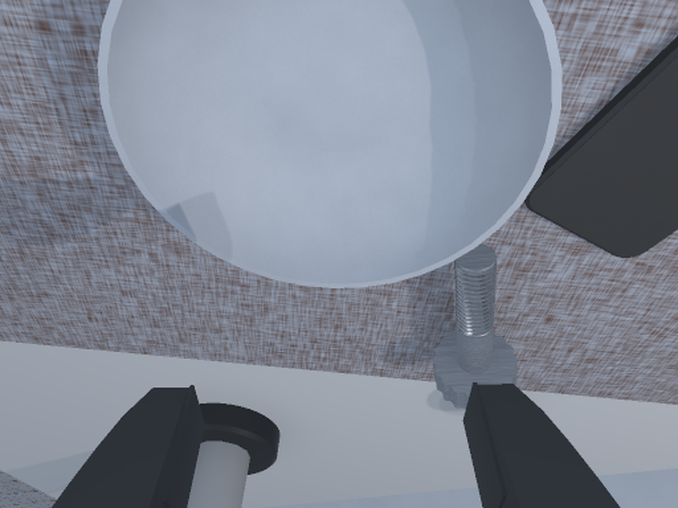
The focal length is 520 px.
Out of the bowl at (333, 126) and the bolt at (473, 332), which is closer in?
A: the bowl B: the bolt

A: the bowl

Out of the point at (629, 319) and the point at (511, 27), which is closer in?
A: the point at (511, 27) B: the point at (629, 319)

A: the point at (511, 27)

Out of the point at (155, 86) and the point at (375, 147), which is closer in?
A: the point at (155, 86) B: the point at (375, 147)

A: the point at (155, 86)

